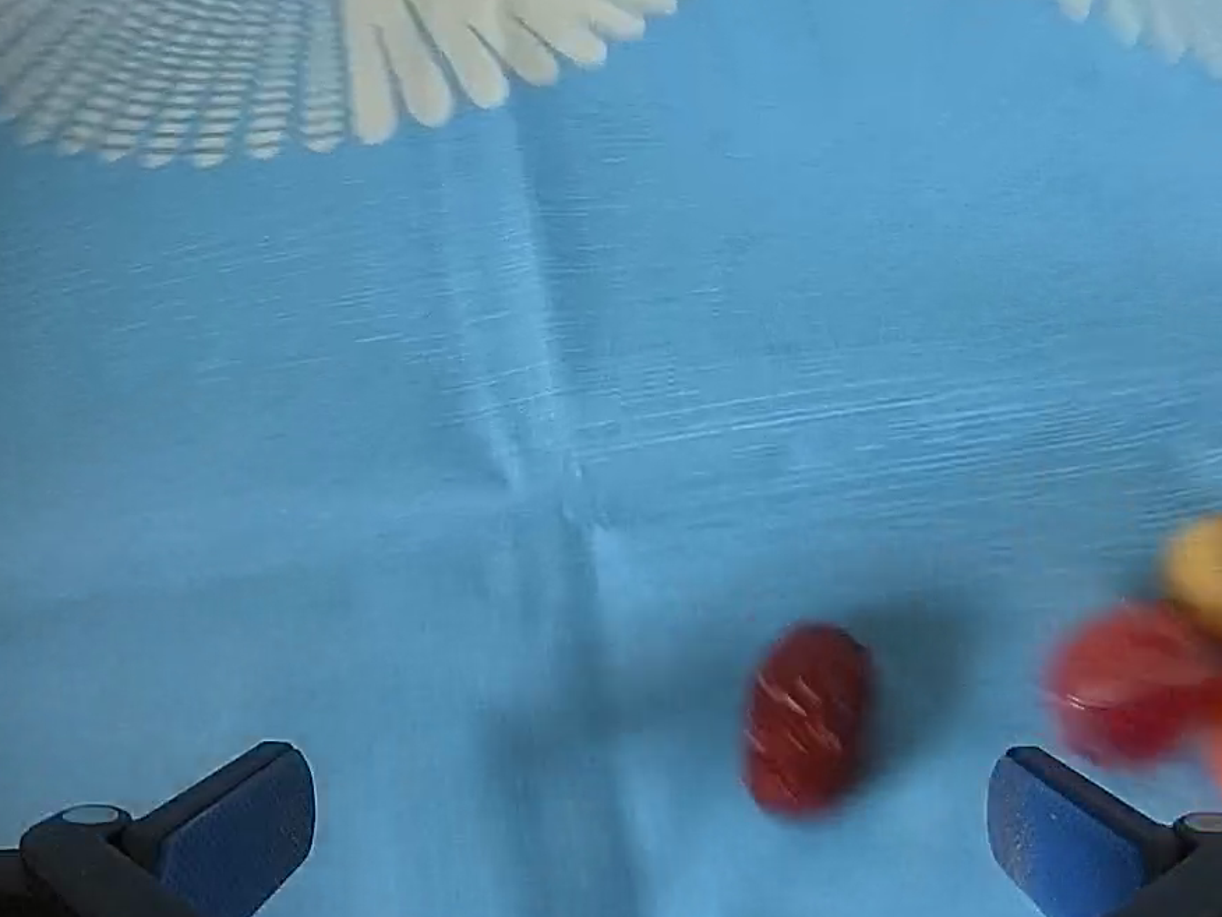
Input: Of the two sideways gaps around the wrinkled red date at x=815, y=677, is the gap to the left border the smaller one?
(a) no
(b) yes
Output: a
Input: Would tapping the wrinkled red date from the left move it closer to the middle of the image?
(a) no
(b) yes
Output: a
Input: A vertical line starts at the photo's centre and slides sideways. To reach a side edge without ever crossing the blue patterned cloth at x=389, y=166, which way should it slide, left or right?
(a) right
(b) left
Output: a
Input: Swinging the camera right or left: which one points it more away from the blue patterned cloth at x=389, y=166?
(a) left
(b) right
Output: b
